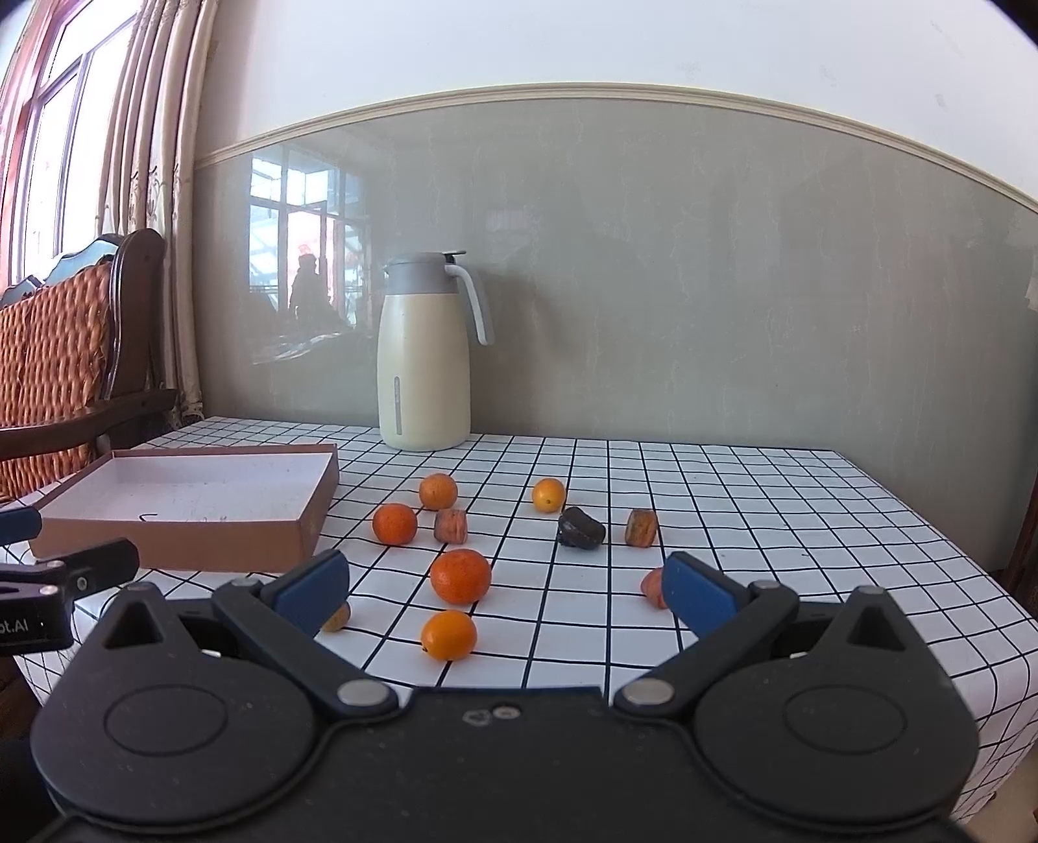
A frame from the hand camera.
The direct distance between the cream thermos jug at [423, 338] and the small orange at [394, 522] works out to 30.5 centimetres.
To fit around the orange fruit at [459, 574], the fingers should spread 4.3 centimetres.
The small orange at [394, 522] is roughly 4.0 centimetres across.
